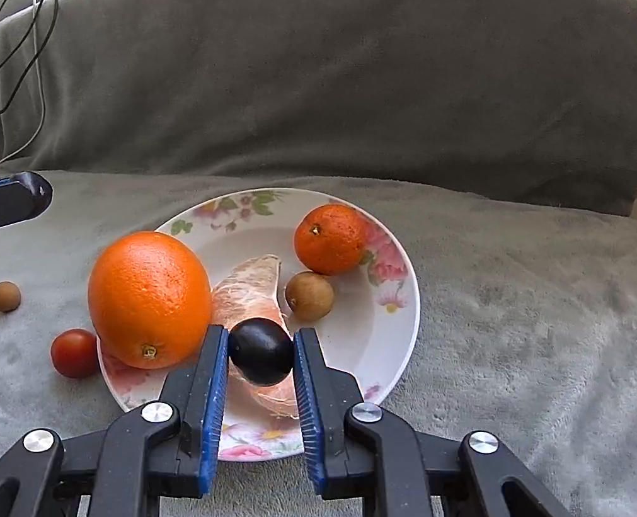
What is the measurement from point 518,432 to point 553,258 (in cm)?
13.0

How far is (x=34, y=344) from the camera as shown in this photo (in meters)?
0.21

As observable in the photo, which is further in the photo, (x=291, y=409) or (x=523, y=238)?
(x=523, y=238)

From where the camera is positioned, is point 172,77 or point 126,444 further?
point 172,77

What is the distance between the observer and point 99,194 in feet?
1.06

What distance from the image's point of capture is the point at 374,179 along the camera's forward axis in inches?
11.94

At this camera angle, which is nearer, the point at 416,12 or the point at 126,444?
the point at 126,444

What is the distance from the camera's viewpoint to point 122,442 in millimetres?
63

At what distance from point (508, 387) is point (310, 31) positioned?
0.26 m

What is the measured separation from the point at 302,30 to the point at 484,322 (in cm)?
23.2

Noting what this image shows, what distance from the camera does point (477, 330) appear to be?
0.21 meters

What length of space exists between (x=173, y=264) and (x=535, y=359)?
0.661 ft

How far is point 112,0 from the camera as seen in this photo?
24.2cm

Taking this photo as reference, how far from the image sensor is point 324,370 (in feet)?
0.32

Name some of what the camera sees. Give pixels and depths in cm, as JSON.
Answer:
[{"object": "large orange", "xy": [150, 300], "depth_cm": 15.5}, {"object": "plate", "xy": [399, 340], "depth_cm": 18.1}, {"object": "cherry tomato", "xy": [74, 353], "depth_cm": 18.8}, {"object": "grey blanket", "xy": [537, 347], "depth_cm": 19.9}]

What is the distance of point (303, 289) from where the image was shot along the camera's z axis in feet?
0.68

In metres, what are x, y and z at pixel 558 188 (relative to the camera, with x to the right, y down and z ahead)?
(0.209, -0.055, 0.284)

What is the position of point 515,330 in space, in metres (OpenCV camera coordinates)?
(0.119, 0.043, 0.208)
